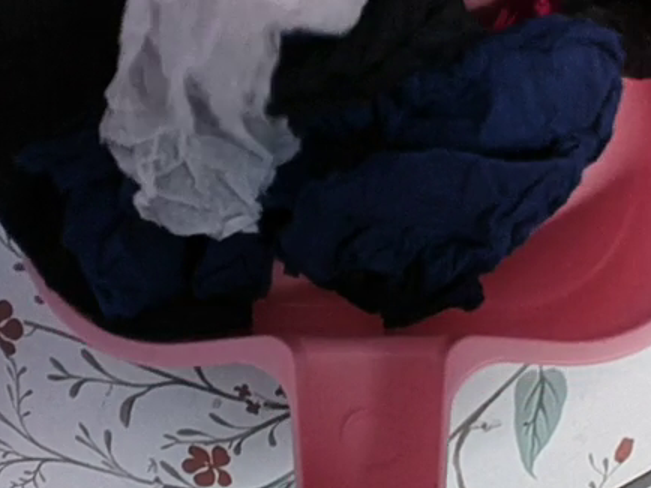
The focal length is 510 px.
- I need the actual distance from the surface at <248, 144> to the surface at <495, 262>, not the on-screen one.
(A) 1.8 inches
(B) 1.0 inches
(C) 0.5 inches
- A
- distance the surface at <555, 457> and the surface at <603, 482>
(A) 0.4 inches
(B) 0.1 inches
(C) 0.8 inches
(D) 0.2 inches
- C
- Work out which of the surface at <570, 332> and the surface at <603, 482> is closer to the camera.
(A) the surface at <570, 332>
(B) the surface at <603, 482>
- A
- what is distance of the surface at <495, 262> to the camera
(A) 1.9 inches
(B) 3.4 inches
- B
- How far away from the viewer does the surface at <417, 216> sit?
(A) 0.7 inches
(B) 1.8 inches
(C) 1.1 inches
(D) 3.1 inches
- D
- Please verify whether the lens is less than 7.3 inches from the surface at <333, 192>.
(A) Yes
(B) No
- A
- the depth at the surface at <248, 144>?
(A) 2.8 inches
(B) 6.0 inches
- A
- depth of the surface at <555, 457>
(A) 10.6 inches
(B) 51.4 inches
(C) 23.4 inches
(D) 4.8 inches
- D
